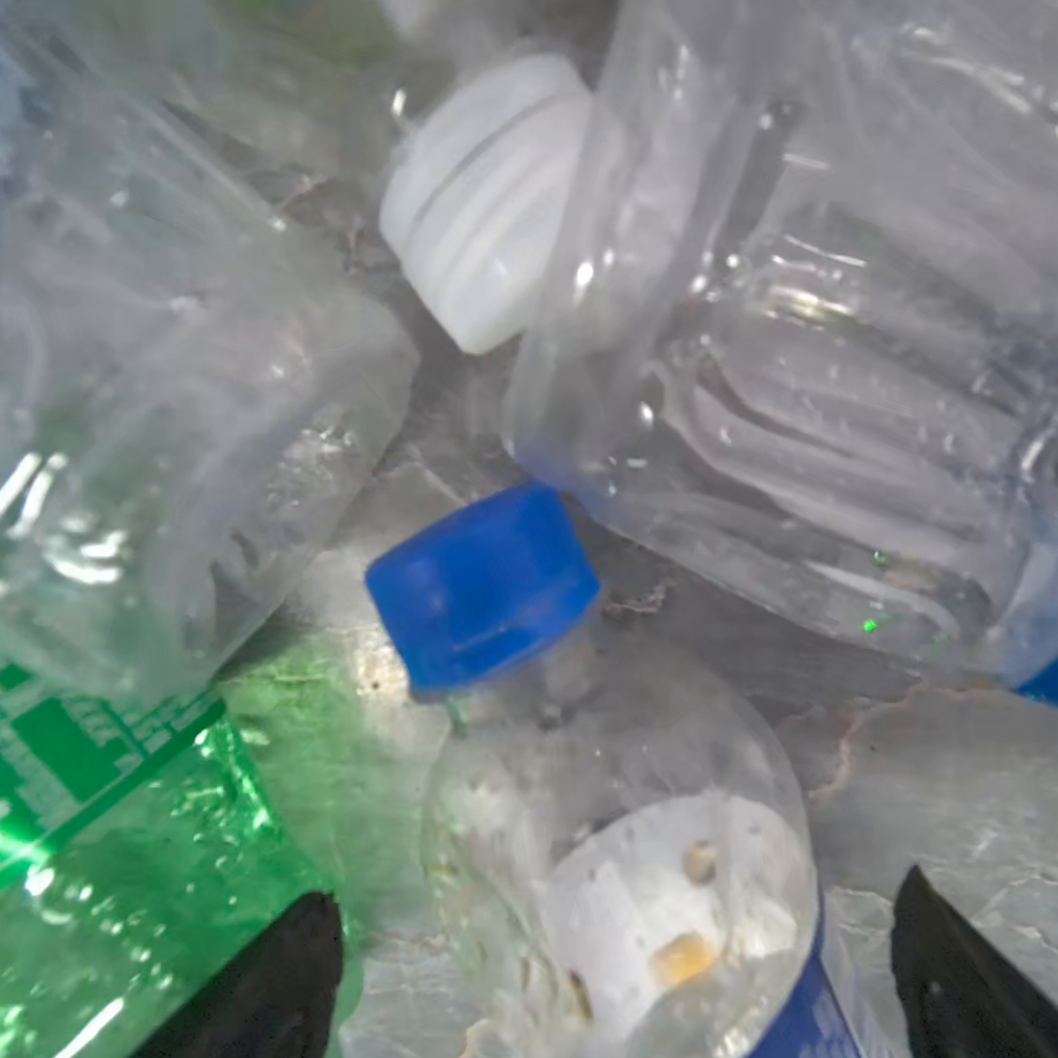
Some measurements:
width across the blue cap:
2.9 centimeters
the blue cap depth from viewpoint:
8.6 centimeters
